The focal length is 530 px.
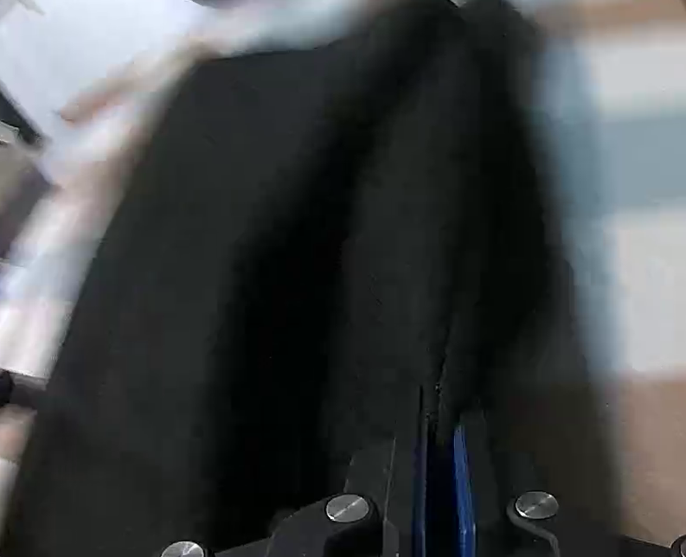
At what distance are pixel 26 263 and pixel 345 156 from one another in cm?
42.6

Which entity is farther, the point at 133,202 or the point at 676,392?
the point at 133,202

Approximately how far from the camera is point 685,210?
0.160m

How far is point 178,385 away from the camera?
0.165 meters

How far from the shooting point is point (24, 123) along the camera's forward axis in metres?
2.557

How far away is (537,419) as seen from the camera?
147mm

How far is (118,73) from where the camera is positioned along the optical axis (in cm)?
242.9

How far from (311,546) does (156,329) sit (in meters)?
0.131

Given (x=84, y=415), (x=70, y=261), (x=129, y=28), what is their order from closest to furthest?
(x=84, y=415), (x=70, y=261), (x=129, y=28)

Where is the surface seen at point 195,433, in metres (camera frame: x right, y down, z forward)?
(-0.047, 0.047, 0.154)

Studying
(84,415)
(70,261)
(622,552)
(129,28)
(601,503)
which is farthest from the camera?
(129,28)

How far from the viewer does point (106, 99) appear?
2.589 meters

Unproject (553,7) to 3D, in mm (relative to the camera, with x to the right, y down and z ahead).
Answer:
(128, -175, 287)

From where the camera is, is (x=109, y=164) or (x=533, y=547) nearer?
(x=533, y=547)

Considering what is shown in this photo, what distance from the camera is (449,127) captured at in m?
0.174

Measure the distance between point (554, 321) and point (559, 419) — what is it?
3.4 centimetres

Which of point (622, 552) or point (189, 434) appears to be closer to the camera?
point (622, 552)

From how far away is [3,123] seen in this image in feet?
7.988

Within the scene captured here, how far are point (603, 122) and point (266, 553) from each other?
0.214m

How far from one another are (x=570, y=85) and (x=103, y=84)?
283.1cm

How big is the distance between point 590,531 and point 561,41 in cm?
27.2

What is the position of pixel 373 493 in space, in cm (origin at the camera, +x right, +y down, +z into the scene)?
(0.4, 3.7, 8.5)

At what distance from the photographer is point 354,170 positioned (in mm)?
185
